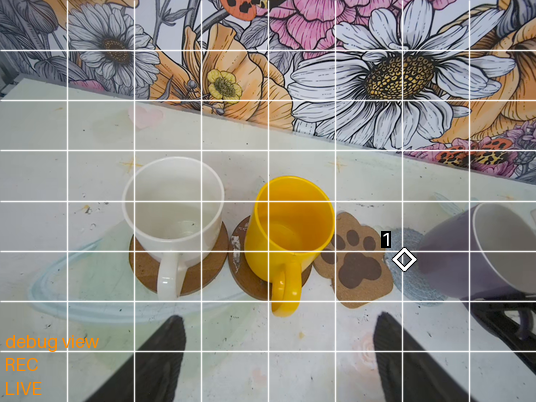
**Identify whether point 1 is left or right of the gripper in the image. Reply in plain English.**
For point 1, it's right.

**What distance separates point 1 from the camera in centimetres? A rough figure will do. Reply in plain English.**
36 centimetres, roughly.

